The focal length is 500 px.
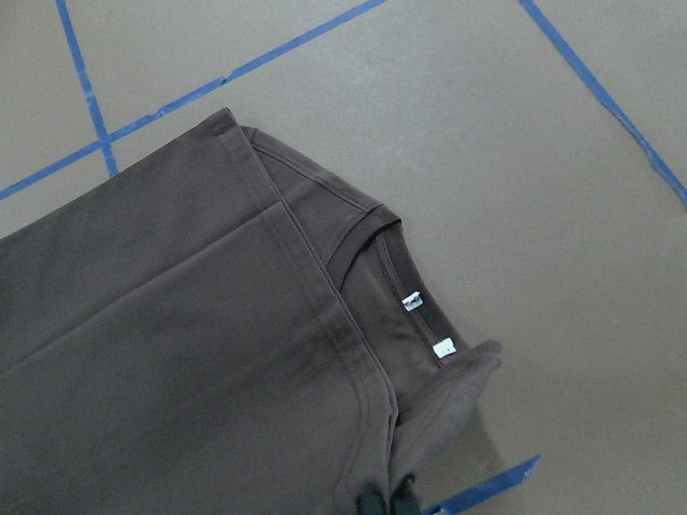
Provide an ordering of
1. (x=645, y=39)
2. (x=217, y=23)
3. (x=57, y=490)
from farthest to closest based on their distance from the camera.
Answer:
(x=217, y=23)
(x=645, y=39)
(x=57, y=490)

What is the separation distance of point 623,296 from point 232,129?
340 mm

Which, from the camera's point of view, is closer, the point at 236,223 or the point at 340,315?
the point at 340,315

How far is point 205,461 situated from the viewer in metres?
0.346

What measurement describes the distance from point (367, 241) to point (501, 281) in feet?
0.339

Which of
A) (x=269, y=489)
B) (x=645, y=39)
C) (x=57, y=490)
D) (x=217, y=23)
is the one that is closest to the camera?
(x=269, y=489)

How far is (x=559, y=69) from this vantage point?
40.2cm

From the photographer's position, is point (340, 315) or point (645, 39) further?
point (645, 39)

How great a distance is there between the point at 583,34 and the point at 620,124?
8.9cm

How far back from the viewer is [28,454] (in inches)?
14.85

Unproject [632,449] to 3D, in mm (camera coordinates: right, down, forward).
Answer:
(180, 121, 308)

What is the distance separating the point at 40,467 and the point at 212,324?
166 millimetres

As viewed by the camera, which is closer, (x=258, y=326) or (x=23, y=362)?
(x=258, y=326)

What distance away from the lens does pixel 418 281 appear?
0.366 meters

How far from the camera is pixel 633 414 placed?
31.5 cm

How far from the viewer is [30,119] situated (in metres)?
0.496

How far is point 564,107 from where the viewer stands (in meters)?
0.391

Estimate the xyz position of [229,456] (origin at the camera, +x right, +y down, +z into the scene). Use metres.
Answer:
(-0.080, 0.139, 0.343)

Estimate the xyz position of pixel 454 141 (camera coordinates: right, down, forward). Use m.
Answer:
(0.088, -0.093, 0.400)

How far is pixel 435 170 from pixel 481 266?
0.286ft

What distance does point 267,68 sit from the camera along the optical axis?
0.459 metres

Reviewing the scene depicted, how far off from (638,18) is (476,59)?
132mm

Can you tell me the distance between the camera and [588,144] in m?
0.377
